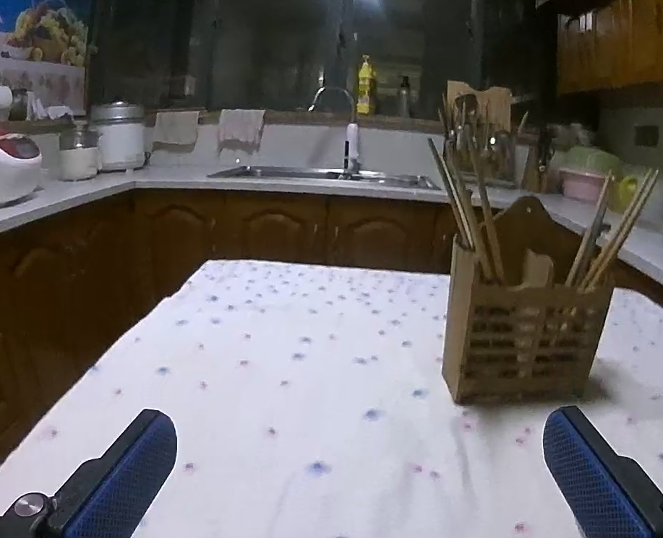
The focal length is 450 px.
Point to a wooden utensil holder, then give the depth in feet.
(526, 339), 1.2 feet
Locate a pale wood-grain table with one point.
not visible
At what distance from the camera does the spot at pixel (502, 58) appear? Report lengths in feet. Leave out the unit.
6.1
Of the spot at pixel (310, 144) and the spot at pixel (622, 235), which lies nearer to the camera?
spot at pixel (622, 235)
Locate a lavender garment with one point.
no lavender garment visible
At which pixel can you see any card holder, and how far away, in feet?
no card holder in view
